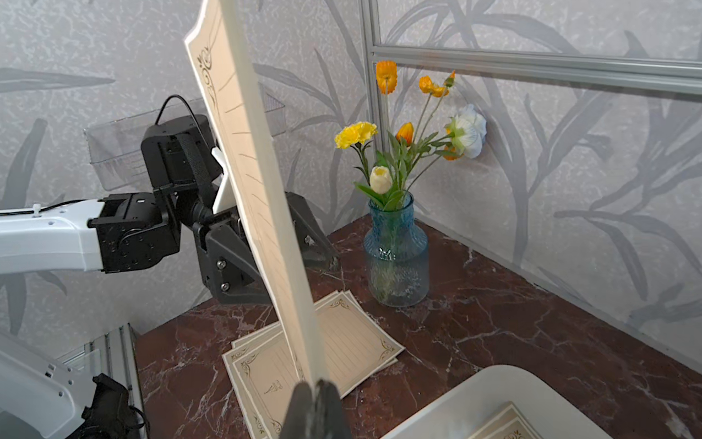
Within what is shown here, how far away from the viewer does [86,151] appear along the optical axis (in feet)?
2.078

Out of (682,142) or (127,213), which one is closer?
(127,213)

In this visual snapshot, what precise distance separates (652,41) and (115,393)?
84.2 centimetres

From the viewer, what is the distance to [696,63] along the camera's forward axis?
470 mm

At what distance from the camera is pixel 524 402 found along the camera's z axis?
554 millimetres

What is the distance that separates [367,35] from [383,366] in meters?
0.679

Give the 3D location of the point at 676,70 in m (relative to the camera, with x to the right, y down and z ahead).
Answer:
(0.385, -0.169, 0.475)

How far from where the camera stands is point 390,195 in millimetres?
657

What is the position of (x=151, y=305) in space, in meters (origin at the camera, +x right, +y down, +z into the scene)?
(-0.453, 0.180, 0.812)

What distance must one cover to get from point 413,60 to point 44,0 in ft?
2.245

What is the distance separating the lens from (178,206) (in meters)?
0.386

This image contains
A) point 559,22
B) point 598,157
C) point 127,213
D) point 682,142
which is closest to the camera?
point 127,213

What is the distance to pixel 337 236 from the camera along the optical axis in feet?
3.165

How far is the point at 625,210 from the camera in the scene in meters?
0.629

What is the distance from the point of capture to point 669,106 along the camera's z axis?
529 mm

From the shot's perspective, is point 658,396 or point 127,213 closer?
point 127,213

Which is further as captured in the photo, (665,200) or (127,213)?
(665,200)

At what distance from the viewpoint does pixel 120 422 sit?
503 millimetres

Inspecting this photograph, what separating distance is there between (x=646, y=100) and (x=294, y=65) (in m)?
0.619

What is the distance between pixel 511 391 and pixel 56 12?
2.872 feet

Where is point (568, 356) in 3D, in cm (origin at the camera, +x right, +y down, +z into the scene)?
(33.4, 19.5, 64.0)

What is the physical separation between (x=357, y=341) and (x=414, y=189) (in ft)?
1.449

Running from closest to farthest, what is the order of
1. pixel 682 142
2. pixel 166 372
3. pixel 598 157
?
pixel 682 142 < pixel 598 157 < pixel 166 372
